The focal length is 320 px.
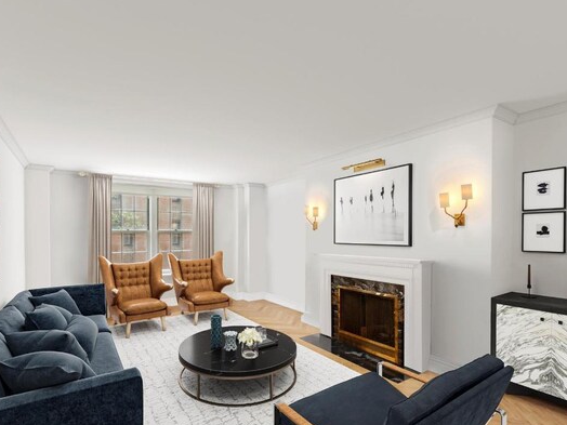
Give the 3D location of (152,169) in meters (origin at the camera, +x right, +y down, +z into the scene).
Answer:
(-2.32, -0.76, 5.65)

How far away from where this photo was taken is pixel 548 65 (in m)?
2.28

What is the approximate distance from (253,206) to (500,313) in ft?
17.0

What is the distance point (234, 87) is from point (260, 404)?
2701mm

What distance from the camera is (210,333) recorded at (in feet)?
12.0

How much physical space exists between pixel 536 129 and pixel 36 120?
498 centimetres

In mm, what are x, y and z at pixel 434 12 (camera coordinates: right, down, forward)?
(789, -1047, 1717)

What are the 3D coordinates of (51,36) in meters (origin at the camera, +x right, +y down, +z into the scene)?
(-1.34, -1.02, 1.86)

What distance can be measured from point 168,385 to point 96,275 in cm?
360

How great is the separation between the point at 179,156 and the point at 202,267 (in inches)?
89.2

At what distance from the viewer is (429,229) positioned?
361cm

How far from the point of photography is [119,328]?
4989mm

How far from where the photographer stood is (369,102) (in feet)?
9.45

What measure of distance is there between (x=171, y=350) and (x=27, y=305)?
1.66m

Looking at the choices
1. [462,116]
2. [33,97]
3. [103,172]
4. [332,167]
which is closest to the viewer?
[33,97]

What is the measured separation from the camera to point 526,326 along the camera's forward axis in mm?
2816

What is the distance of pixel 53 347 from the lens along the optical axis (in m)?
2.08

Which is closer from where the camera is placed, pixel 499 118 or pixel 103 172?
pixel 499 118

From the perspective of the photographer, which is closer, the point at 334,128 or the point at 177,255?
the point at 334,128

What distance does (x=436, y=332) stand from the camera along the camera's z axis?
350cm

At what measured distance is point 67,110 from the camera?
2993mm

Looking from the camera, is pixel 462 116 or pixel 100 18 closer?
pixel 100 18

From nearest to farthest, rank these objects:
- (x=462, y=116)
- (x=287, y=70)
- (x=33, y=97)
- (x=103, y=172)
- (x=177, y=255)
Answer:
(x=287, y=70), (x=33, y=97), (x=462, y=116), (x=103, y=172), (x=177, y=255)
